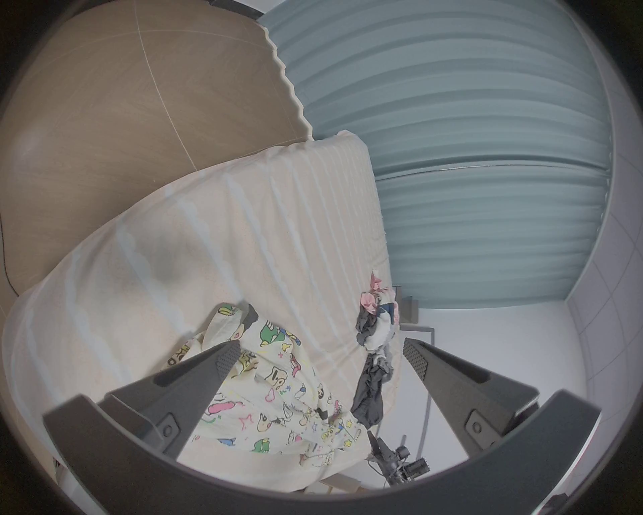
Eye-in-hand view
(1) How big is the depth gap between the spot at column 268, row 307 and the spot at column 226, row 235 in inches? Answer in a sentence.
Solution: That's about 2.1 in.
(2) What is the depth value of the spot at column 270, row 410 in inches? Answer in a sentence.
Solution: That's 7.1 in.
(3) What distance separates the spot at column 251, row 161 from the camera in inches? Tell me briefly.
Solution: Looks like 11.1 in.
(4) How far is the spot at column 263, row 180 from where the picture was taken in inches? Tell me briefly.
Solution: About 10.6 in from the camera.
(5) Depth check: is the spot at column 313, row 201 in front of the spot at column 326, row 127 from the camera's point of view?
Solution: Yes
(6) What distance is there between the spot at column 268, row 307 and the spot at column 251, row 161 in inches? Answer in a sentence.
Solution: I'd say 10.3 in.
